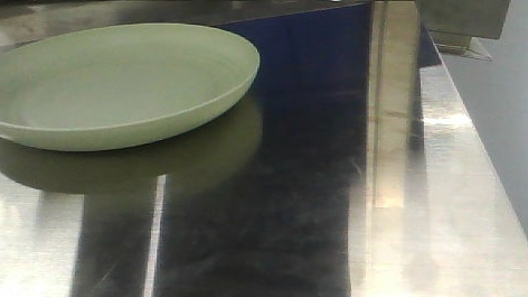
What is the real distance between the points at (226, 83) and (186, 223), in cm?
18.8
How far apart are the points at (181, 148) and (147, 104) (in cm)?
6.2
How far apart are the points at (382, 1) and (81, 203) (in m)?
0.496
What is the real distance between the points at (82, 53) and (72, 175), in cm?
18.7
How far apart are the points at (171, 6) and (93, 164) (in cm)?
43.3
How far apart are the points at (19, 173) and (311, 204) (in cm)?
21.0
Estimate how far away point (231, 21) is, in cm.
80.9
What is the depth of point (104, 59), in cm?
52.7
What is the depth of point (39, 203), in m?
0.368
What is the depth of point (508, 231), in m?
0.296
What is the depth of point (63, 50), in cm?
51.5
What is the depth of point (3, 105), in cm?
43.1
